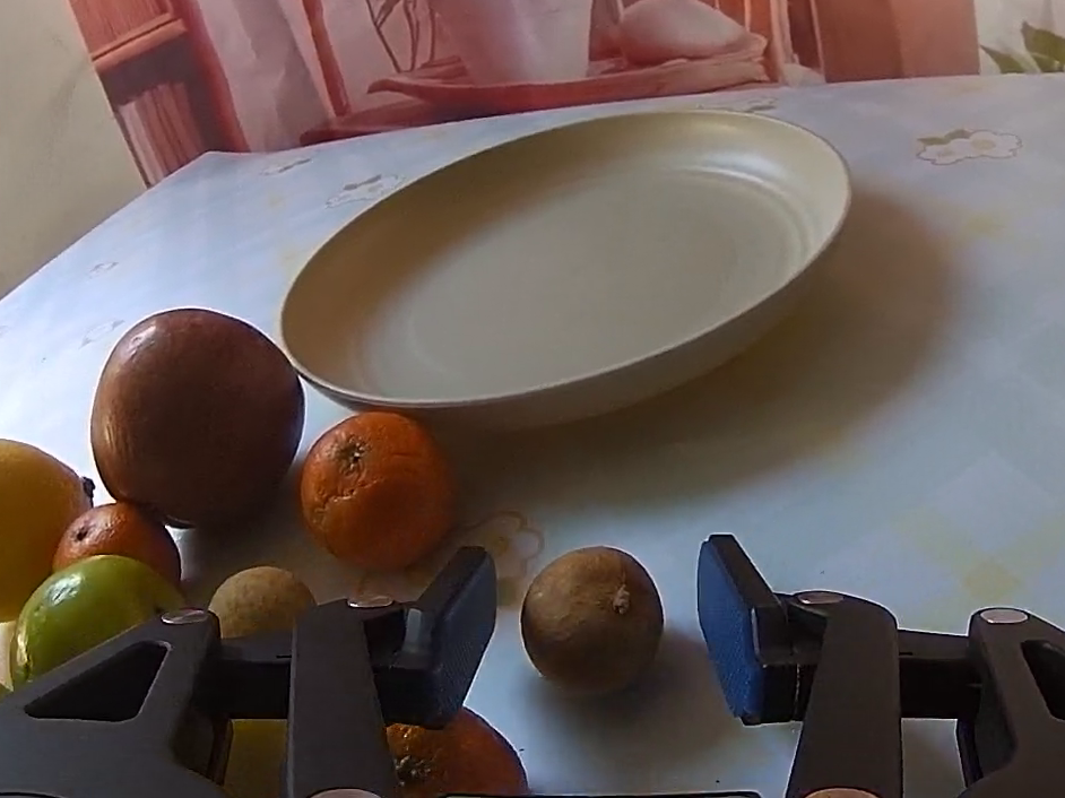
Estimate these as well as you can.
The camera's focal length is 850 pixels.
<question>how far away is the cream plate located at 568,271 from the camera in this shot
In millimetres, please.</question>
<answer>297 millimetres.</answer>
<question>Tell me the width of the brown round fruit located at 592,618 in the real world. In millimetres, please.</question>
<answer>23 millimetres.</answer>
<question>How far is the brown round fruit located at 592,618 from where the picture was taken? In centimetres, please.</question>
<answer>12.9 centimetres.</answer>
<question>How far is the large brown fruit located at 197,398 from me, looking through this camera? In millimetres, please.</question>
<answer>203 millimetres.</answer>
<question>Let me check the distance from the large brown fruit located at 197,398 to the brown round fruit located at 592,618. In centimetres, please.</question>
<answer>13.1 centimetres.</answer>
